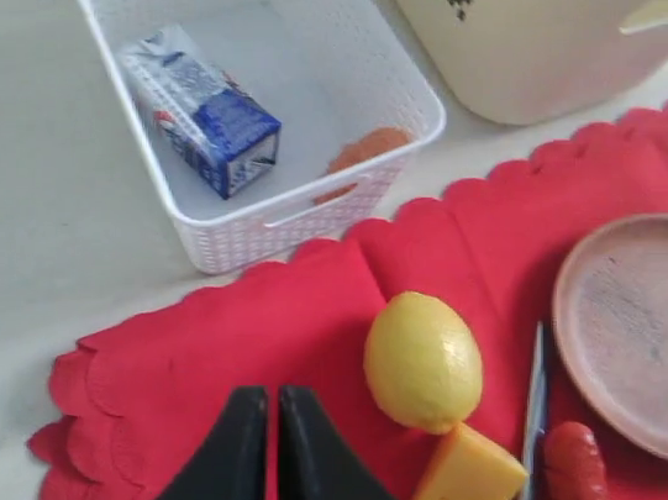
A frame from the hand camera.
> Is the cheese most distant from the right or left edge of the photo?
Left.
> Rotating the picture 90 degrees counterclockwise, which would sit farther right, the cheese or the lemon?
The cheese.
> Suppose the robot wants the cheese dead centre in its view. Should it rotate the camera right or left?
Right.
